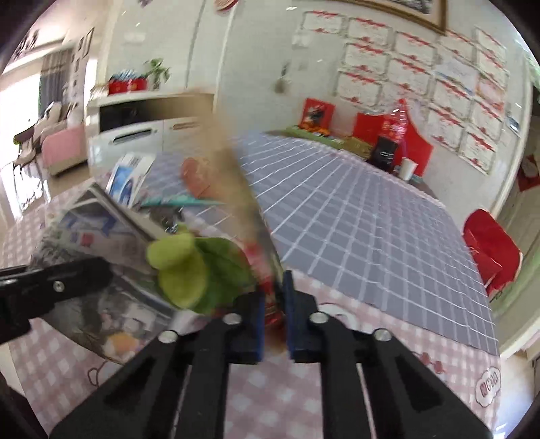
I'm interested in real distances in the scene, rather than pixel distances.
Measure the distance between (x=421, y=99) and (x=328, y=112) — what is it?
56.8 cm

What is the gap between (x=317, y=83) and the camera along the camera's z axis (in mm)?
1001

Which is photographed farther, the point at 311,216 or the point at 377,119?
the point at 377,119

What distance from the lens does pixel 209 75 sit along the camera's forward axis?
48.59 inches

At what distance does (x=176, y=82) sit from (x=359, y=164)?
152.5 cm

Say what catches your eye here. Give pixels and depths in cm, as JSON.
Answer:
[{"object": "white cup", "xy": [407, 169], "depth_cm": 74.9}, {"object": "grey-blue grid cloth", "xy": [354, 220], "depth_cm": 35.6}]

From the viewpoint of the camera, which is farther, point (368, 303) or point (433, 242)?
point (433, 242)

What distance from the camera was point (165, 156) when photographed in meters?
0.432

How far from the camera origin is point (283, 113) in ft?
3.885

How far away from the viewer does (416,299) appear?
21.8cm

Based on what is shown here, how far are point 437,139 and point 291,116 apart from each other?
905mm

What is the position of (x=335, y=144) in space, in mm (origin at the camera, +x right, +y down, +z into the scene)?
(292, -375, 876)

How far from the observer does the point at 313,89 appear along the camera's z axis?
1.028 metres

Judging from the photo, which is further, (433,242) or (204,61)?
(204,61)

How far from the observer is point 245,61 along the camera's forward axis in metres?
1.099

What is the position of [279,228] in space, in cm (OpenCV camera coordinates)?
(1.1, 0.3, 28.9)

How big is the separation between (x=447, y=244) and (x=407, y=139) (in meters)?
0.623

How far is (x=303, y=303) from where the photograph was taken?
8.9cm
